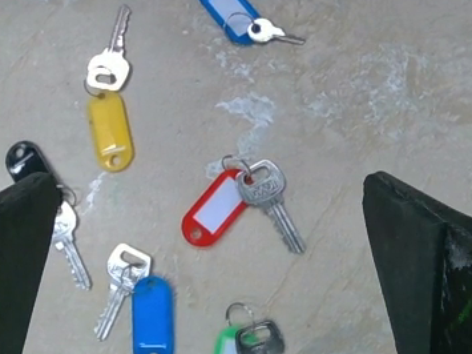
Would denying that the red-tagged key at (220, 206) is to the right of the yellow-tag key at (107, 111) be a mistake? Yes
Which side border of the image, left or right, has more space between it and the yellow-tag key at (107, 111)? Right
